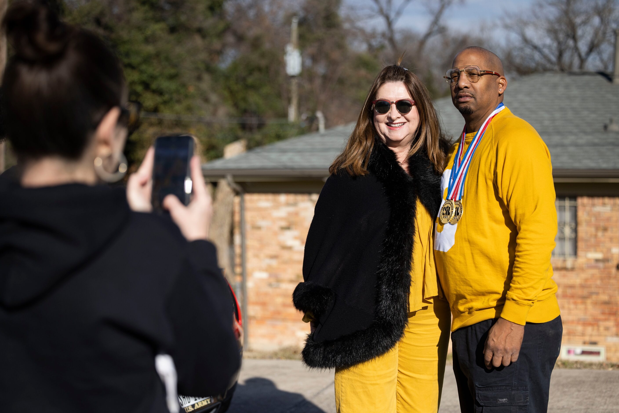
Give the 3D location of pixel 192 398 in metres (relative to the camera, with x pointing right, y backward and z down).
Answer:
(-0.61, -2.80, 1.00)

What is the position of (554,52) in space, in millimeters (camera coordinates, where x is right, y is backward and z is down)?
(13314, -29188, -8344)

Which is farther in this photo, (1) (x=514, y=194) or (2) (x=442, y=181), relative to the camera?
(2) (x=442, y=181)

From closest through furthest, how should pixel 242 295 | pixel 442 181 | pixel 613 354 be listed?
pixel 442 181
pixel 613 354
pixel 242 295

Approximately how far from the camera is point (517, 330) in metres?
2.24

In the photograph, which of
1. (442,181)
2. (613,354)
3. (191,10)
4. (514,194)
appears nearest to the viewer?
(514,194)

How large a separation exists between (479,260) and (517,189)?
1.19 feet

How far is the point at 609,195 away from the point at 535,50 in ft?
81.5

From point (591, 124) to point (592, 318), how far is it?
3370 mm

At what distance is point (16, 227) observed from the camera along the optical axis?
1054 millimetres

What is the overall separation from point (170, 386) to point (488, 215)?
5.43 ft

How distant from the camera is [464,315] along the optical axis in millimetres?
2473

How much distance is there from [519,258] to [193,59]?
2107cm

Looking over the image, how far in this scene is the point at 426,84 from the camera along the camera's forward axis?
27.6 metres

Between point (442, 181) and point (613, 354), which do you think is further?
point (613, 354)

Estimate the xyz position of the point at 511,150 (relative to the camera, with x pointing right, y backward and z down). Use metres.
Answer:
(0.87, -2.30, -0.24)

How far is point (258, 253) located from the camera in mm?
9648

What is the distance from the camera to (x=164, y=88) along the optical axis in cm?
1967

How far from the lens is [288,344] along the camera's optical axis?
948cm

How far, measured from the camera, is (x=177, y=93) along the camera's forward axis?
2023cm

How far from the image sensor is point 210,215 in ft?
4.17

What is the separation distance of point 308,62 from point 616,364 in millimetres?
22423

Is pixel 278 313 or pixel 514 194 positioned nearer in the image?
pixel 514 194
